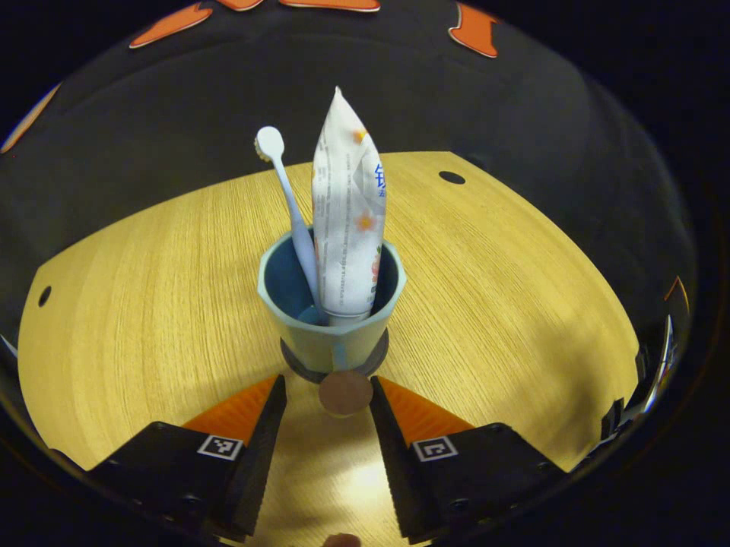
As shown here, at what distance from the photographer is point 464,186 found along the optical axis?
452mm

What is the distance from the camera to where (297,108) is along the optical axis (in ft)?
1.149

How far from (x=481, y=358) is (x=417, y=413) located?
0.500 feet

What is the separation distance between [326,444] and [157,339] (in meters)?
0.225

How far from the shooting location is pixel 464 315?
0.254 meters

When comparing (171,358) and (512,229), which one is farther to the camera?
(512,229)

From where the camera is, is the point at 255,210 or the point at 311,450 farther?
the point at 255,210

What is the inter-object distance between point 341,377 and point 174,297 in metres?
0.248

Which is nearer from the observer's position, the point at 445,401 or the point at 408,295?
the point at 445,401

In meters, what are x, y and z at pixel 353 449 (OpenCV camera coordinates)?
(-0.001, 0.160, 0.147)

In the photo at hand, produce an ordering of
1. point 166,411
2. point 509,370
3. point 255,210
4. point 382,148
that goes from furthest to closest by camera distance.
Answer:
point 382,148 > point 255,210 > point 509,370 > point 166,411

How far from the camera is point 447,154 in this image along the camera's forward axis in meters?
0.579

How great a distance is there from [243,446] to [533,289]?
0.357 meters

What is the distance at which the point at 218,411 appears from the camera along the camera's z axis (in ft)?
0.285

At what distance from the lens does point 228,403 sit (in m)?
0.097

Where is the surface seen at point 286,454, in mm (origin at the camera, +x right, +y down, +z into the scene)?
(-56, 167, 136)

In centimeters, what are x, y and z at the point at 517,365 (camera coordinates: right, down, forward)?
(17.3, 11.1, 21.1)

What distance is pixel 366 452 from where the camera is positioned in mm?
145

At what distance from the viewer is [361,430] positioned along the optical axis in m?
0.159

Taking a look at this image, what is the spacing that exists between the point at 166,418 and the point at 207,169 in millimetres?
478

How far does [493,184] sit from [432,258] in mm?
355

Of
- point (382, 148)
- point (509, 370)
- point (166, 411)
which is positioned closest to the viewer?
point (166, 411)

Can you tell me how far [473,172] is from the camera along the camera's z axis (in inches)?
20.23
